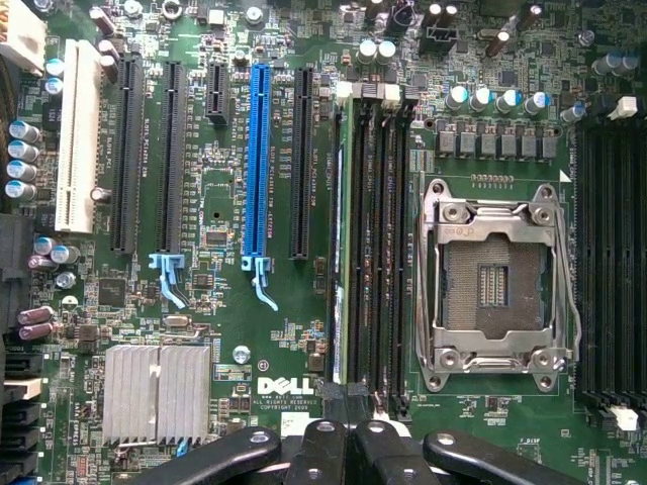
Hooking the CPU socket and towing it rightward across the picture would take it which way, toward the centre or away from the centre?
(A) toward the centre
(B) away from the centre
B
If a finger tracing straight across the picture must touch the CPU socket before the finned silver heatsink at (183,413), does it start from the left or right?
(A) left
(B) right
B
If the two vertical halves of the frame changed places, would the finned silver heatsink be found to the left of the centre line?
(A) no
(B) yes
A
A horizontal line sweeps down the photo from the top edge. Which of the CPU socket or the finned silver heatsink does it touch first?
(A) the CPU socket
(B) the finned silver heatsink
A
